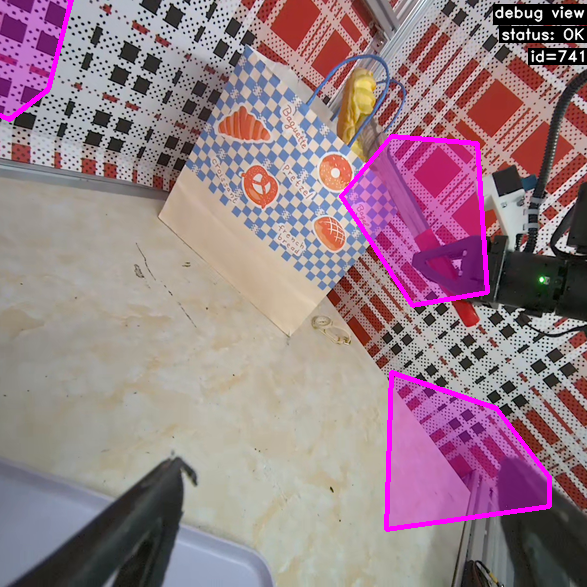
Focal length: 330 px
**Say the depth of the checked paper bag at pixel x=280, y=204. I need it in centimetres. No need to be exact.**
Approximately 46 centimetres

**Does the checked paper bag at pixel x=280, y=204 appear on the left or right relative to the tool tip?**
Left

